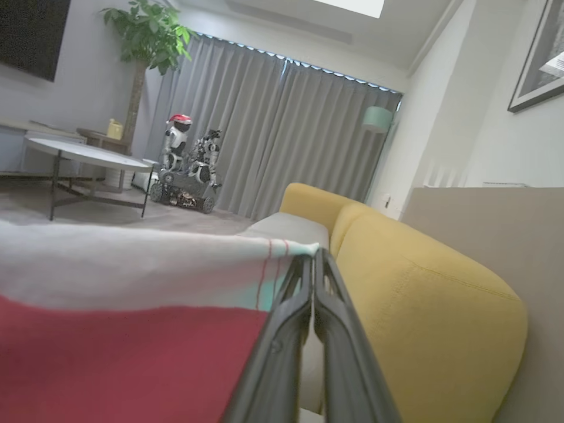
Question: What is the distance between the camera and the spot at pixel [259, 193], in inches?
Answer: Approx. 155.1 in.

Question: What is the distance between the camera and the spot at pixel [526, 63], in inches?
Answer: Approx. 51.3 in.

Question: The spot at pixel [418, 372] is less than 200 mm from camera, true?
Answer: No.

